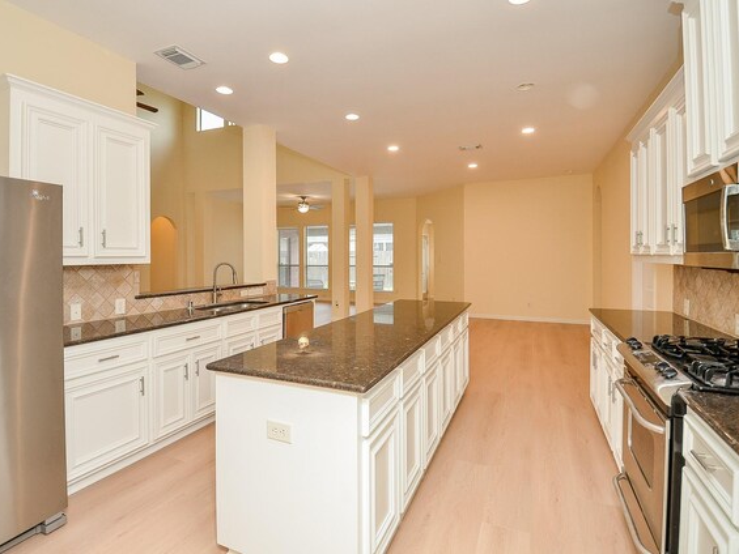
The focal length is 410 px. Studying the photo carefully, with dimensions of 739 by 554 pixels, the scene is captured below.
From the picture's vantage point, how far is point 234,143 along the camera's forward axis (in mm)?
7767

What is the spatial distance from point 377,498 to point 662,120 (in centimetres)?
284

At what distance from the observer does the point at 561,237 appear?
317 inches

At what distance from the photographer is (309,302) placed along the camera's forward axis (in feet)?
15.3

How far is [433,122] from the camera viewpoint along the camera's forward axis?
4.71 m

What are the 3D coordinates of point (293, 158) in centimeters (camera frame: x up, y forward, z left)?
(227, 789, 145)

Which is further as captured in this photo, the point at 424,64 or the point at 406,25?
the point at 424,64

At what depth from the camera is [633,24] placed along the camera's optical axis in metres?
2.76

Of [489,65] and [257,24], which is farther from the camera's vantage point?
[489,65]

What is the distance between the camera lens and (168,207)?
7977 millimetres

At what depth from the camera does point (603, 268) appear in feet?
22.0

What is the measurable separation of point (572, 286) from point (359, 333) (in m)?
6.87

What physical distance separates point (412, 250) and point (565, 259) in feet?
12.9

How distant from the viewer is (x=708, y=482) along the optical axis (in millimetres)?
1229

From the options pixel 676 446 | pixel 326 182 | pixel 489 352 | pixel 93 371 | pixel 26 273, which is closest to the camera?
pixel 676 446

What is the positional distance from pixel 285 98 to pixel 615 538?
415 centimetres

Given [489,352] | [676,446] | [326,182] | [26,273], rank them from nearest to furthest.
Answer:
[676,446] < [26,273] < [489,352] < [326,182]

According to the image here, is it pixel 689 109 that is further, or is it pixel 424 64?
pixel 424 64

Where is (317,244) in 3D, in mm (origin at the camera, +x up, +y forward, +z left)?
(945, 12075, 1536)

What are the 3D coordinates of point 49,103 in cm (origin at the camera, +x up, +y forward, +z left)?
(104, 249, 193)

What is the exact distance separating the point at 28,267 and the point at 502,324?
7.45 m

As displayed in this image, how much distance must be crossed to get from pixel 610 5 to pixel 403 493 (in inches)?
123

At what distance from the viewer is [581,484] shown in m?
2.45
